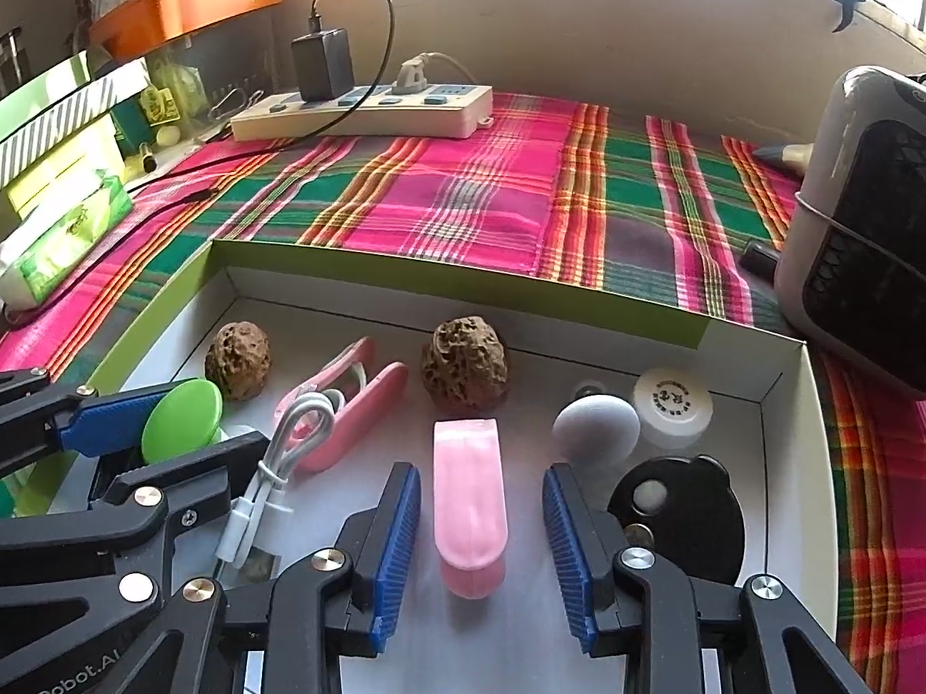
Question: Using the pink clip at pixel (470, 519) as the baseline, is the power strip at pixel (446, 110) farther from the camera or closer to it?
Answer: Farther

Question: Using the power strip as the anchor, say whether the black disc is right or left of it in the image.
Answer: Right

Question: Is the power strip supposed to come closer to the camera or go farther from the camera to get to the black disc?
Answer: Closer

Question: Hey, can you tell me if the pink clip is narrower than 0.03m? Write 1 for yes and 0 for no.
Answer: 1

